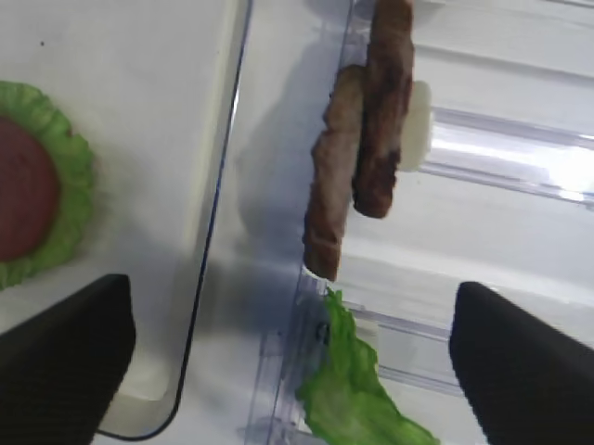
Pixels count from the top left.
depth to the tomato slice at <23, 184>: 241 millimeters
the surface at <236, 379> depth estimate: 267 millimeters
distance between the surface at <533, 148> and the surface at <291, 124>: 130 millimeters
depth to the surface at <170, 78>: 259 millimeters
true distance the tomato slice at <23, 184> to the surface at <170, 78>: 96 millimeters
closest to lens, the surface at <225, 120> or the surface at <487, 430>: the surface at <487, 430>
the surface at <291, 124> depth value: 255 millimeters
